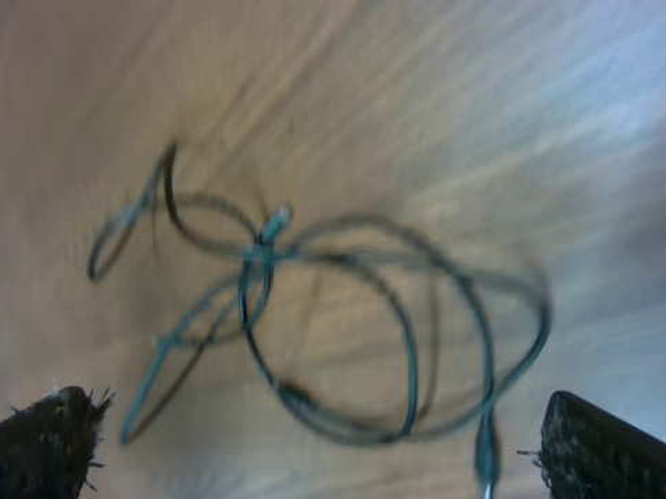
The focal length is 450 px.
**Depth to the spot at pixel column 552, row 43, please. Use centimetres.**
19.6

**Depth to the spot at pixel column 267, row 444, please. Use centimetres.**
38.3

**Depth to the spot at pixel column 389, row 471, please. Use centimetres.**
31.1

**Depth to the spot at pixel column 264, row 325, please. Use centimetres.**
34.9

**Depth to the spot at pixel column 378, row 85, please. Use centimetres.**
24.7

